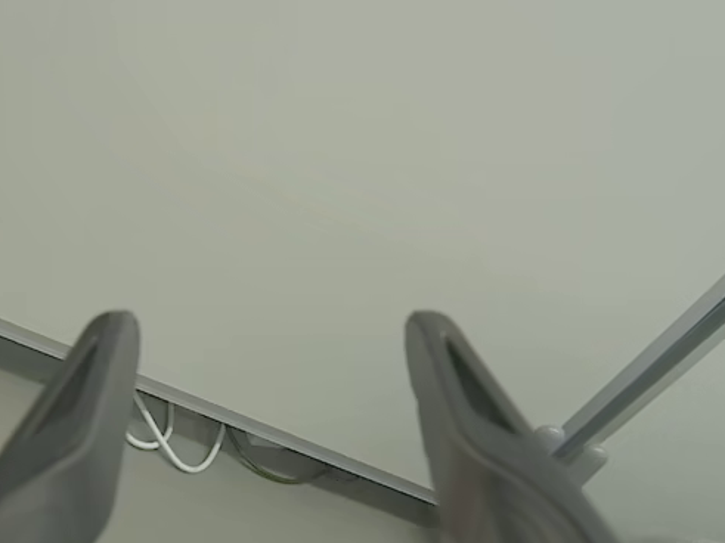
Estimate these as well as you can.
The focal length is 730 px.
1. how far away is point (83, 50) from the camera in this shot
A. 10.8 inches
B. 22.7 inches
B. 22.7 inches
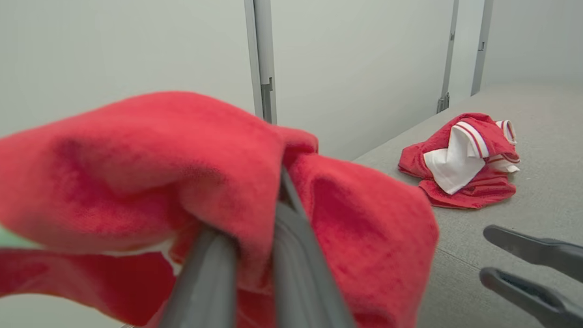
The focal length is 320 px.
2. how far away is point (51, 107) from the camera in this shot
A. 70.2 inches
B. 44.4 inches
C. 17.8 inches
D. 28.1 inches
C. 17.8 inches
